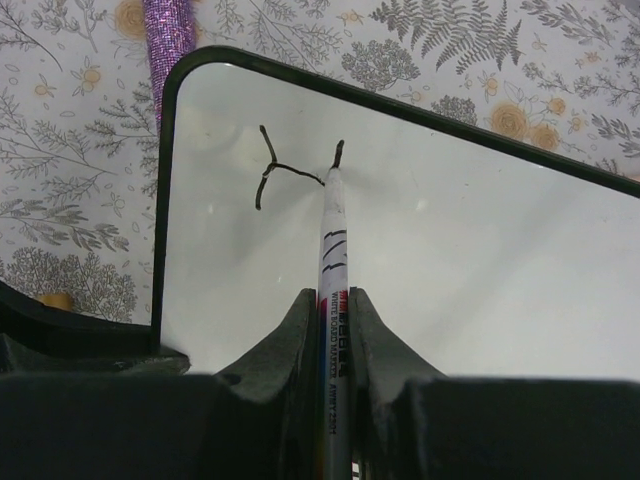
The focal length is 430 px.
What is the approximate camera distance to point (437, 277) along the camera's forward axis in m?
0.21

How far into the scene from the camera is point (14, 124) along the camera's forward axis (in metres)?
0.37

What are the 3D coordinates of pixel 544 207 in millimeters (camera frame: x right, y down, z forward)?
(93, -13, 175)

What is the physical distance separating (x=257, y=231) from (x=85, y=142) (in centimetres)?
25.2

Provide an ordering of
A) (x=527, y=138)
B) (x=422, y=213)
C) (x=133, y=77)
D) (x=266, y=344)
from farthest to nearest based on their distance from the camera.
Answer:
(x=527, y=138), (x=133, y=77), (x=422, y=213), (x=266, y=344)

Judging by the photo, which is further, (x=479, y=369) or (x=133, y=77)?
(x=133, y=77)

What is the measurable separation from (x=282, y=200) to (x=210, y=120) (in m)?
0.04

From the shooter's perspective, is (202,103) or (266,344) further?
(202,103)

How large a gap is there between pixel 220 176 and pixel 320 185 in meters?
0.04

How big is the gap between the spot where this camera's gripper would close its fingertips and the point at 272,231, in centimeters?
6.5

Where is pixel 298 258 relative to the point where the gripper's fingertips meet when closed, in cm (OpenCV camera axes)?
(-1.5, -1.1, 6.3)

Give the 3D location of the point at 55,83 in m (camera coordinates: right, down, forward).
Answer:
(-0.225, -0.133, 0.375)

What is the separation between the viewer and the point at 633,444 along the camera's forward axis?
28 millimetres

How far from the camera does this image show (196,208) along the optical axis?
20.1cm

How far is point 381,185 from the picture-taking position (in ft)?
0.59

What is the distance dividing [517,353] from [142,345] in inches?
8.67

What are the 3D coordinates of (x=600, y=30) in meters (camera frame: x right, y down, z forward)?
(0.297, -0.222, 0.445)

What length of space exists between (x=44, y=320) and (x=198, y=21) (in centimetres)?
29.5

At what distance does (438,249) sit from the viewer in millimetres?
196

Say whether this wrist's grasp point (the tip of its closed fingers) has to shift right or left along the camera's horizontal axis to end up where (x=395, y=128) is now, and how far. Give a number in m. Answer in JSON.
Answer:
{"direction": "right", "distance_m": 0.024}

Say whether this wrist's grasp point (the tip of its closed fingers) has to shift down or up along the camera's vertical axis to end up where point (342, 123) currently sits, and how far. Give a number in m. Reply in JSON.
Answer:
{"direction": "up", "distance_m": 0.064}

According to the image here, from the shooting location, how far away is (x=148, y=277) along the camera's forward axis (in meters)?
0.37

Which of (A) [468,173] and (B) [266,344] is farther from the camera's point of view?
(A) [468,173]

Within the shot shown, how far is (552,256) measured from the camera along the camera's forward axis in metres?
0.19

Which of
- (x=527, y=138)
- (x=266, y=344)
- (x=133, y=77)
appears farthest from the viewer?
(x=527, y=138)

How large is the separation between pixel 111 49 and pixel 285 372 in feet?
1.32

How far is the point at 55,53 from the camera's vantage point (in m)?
0.38
